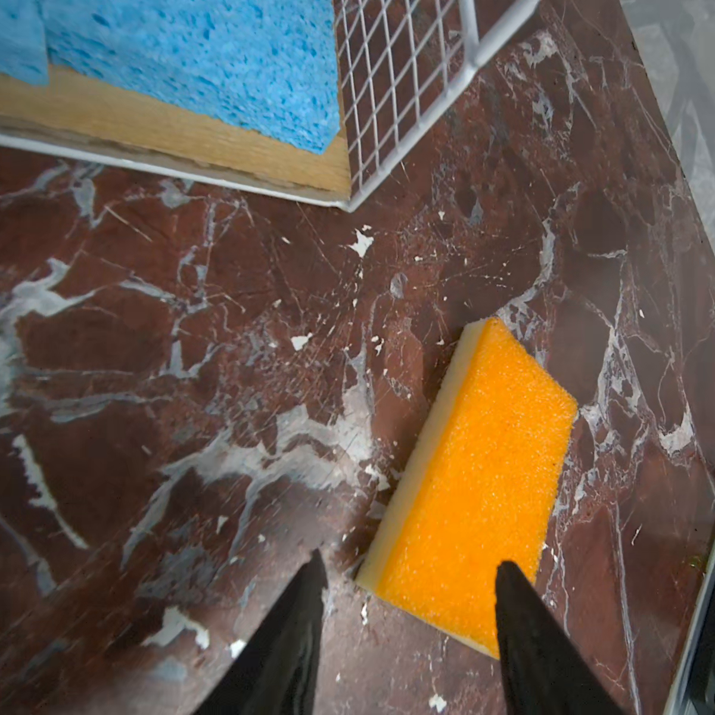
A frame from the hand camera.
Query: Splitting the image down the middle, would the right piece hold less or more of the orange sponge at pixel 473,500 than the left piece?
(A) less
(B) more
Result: B
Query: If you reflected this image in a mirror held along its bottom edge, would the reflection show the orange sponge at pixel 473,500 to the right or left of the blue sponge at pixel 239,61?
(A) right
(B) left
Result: A
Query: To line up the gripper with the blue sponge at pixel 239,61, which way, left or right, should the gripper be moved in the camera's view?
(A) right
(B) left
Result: B
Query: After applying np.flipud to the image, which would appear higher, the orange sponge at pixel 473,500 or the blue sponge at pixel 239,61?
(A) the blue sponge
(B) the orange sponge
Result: B
